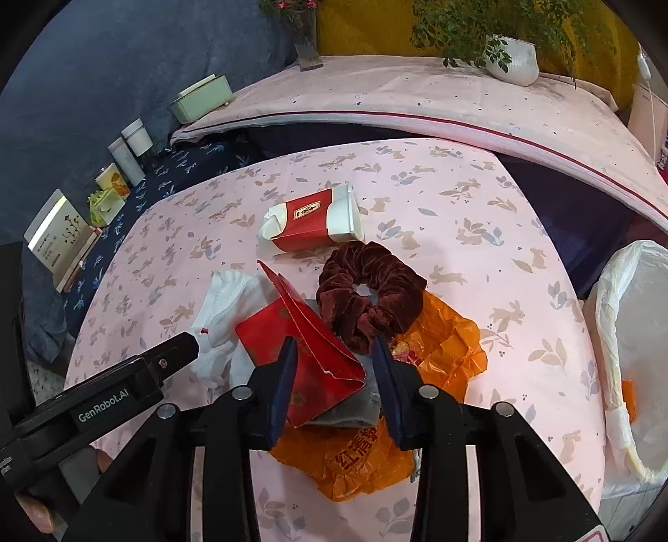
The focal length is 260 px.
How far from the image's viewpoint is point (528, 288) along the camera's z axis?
0.535 feet

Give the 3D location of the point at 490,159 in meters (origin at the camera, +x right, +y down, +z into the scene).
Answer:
(0.204, -0.160, 0.270)

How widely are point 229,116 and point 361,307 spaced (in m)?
0.623

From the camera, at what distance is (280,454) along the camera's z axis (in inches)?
4.86

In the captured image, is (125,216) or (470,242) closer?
(470,242)

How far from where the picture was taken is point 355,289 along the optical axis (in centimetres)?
18.7

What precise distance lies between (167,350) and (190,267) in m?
0.172

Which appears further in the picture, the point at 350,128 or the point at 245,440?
the point at 350,128

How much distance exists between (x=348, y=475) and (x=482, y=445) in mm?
71

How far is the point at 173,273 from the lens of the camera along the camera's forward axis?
269mm

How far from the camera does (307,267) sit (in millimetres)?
225

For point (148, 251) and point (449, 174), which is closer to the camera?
point (449, 174)

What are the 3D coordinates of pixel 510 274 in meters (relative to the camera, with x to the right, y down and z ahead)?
(0.141, -0.005, 0.174)

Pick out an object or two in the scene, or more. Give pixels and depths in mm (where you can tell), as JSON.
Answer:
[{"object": "lined bin", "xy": [618, 333]}, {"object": "red envelope", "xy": [317, 354]}, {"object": "scrunchie", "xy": [370, 292]}, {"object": "pink tablecloth", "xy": [480, 233], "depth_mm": 204}]

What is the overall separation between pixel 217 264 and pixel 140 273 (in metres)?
0.169

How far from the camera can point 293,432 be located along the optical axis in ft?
0.434

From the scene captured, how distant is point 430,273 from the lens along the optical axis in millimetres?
194

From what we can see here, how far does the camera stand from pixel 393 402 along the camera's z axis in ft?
0.250
